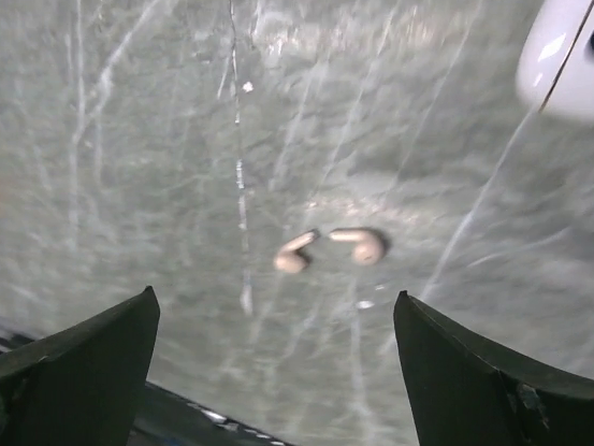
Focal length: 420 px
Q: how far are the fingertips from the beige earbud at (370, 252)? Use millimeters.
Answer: 100 millimeters
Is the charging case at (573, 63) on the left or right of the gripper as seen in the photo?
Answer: right
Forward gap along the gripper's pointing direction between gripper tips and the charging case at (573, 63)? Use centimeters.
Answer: 6.3 centimeters
